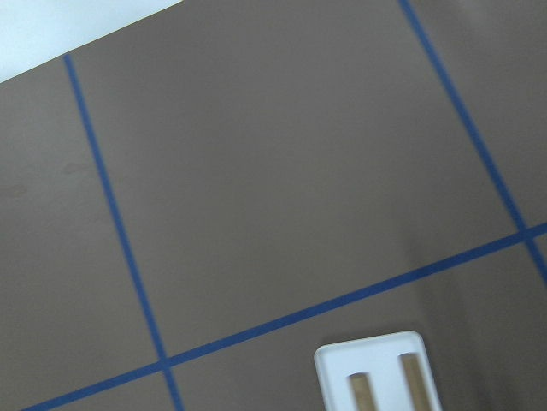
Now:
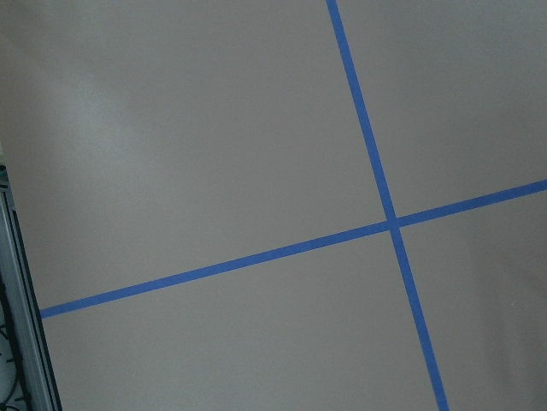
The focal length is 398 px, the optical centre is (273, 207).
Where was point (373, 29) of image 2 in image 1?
[139, 183]
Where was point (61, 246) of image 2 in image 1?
out of view
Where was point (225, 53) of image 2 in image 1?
[18, 215]
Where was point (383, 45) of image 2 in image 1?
[148, 197]
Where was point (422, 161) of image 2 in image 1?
[186, 302]
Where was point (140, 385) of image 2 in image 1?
out of view
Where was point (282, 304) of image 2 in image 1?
out of view
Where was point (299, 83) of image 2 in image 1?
[79, 237]
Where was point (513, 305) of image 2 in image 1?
out of view
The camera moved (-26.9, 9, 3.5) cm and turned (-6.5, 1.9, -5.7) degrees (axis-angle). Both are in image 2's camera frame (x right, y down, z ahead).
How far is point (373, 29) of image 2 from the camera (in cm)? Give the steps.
Same point in image 1: (139, 183)
Lens distortion: small
Corrected for the turn = (139, 183) rotated by (6.5, -1.9, 5.7) degrees = (127, 122)
Shift in x = 127 - 373 = -246 px
Pixels from centre = 127 - 273 = -146 px
Depth = (focal length · move right - pixels from centre · move ahead) / shift = (398 · (-26.9) - (-146) · 3.5) / (-246) = (-10706.2 - (-511)) / (-246) = -10195.2 / (-246) = 41.4 cm
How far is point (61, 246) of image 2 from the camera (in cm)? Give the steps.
Same point in image 1: out of view, so can't triangulate
Depth ≈ 43.9 cm
